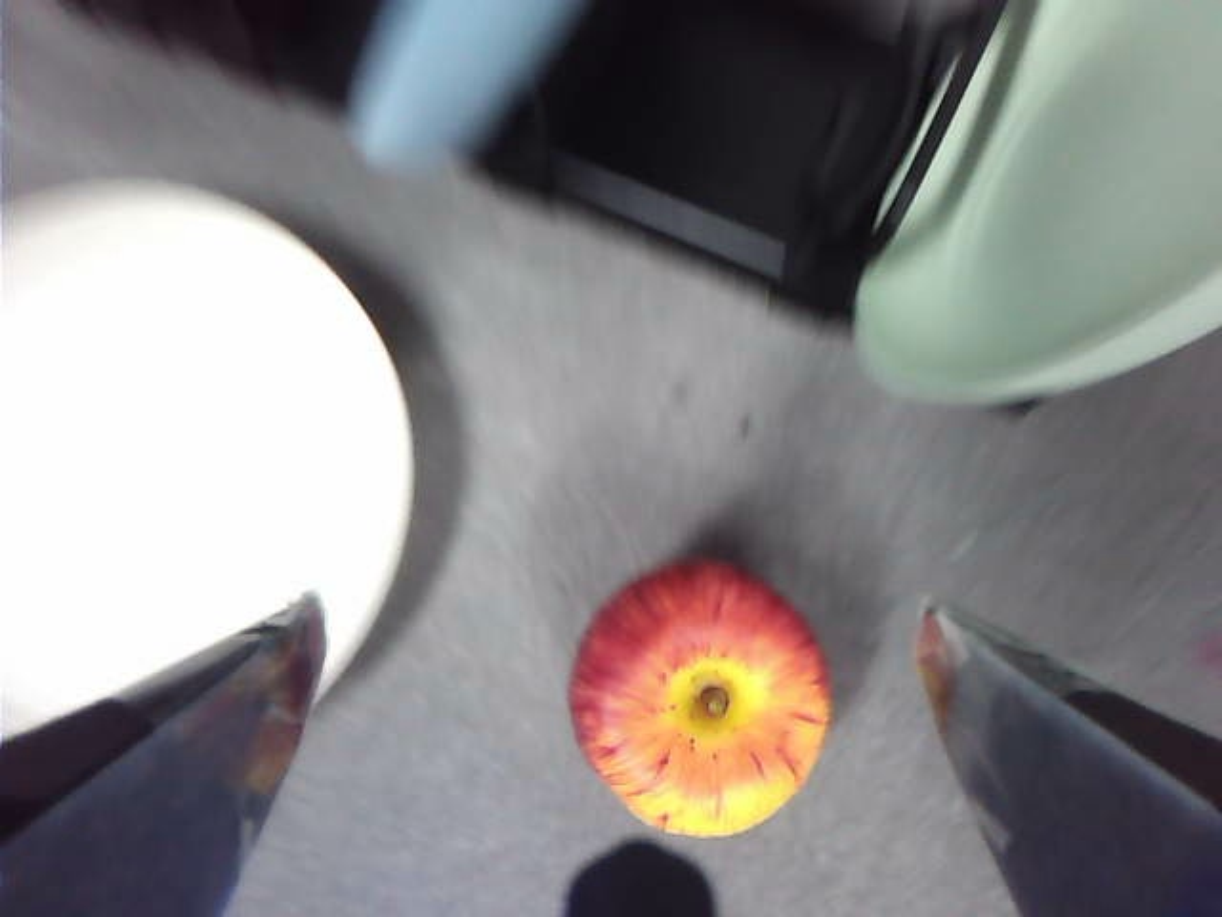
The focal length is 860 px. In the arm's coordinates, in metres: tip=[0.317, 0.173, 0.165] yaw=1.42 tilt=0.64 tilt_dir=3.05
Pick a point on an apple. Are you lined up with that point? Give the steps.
Apple: pixel (701, 698)
Spot straight below the gripper: (637, 649)
Offset right in the image ≈ 0.017 m
Offset up in the image ≈ -0.012 m
Image right, in the arm's axes = (cos(yaw), sin(yaw)) = (cos(1.42), sin(1.42)) = (0.150, 0.989)
Image up, in the arm's axes = (-sin(yaw), cos(yaw)) = (-0.989, 0.150)
Move = offset right * image right + offset up * image up = 0.017 * (0.150, 0.989) + (-0.012) * (-0.989, 0.150) = (0.014, 0.015) m
Goal = tip + move = (0.317, 0.173) + (0.014, 0.015) = (0.331, 0.188) m
Distance to move = sqrt(0.014^2 + 0.015^2) = 0.021 m
Lined up (within 0.02 m)? 0.021 >= 0.02, so no
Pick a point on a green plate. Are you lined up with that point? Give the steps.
Green plate: pixel (1041, 230)
Spot straight below the gripper: (637, 649)
Offset right in the image ≈ 0.105 m
Offset up in the image ≈ 0.108 m
Image right, in the arm's axes = (cos(yaw), sin(yaw)) = (cos(1.42), sin(1.42)) = (0.150, 0.989)
Image up, in the arm's axes = (-sin(yaw), cos(yaw)) = (-0.989, 0.150)
Move = offset right * image right + offset up * image up = 0.105 * (0.150, 0.989) + 0.108 * (-0.989, 0.150) = (-0.091, 0.120) m
Goal = tip + move = (0.317, 0.173) + (-0.091, 0.120) = (0.226, 0.293) m
Distance to move = sqrt((-0.091)^2 + 0.120^2) = 0.151 m
Lined up (within 0.02 m)? 0.151 >= 0.02, so no
